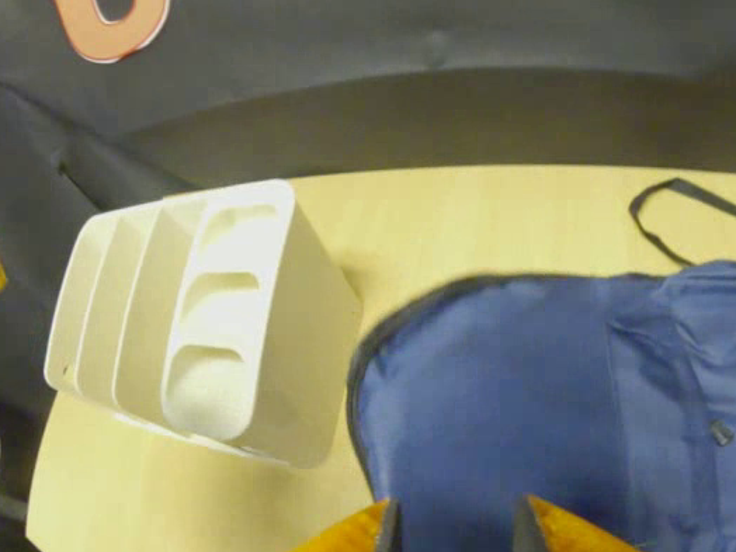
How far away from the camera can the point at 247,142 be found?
70.6cm

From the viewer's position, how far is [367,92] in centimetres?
54.1

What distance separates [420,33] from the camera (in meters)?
0.434

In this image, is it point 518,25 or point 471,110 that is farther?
point 471,110

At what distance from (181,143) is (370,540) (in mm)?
812

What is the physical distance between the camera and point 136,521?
46.3 cm

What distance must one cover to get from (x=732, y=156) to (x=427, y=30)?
0.422 metres

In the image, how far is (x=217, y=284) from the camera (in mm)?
390

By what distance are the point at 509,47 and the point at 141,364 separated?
0.534m

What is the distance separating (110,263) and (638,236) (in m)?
0.620

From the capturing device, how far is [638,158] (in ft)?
1.643

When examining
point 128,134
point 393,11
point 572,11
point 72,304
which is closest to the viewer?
point 572,11

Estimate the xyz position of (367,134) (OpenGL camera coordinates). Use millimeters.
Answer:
(-8, 230, -619)

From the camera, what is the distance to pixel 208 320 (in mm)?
374

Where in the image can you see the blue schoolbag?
(625, 427)

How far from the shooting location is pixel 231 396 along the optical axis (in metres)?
0.333

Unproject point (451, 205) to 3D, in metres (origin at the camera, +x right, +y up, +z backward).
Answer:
(0.108, 0.107, -0.586)

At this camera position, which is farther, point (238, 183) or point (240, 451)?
point (238, 183)
